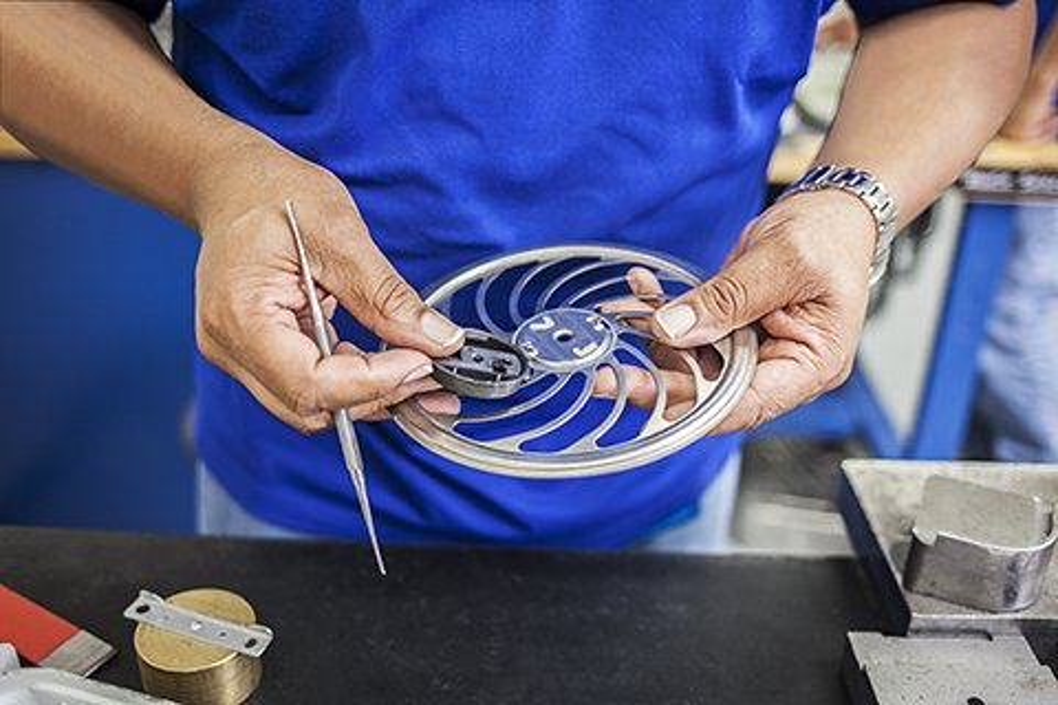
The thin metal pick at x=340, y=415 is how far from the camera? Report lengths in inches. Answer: Its depth is about 17.3 inches.
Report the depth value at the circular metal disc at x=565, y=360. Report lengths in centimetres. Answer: Somewhere near 48.3 centimetres.
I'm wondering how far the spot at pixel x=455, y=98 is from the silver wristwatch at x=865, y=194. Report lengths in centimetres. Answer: That's roughly 19.2 centimetres.
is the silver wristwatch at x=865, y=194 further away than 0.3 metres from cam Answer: yes
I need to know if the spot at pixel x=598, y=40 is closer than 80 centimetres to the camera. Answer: yes
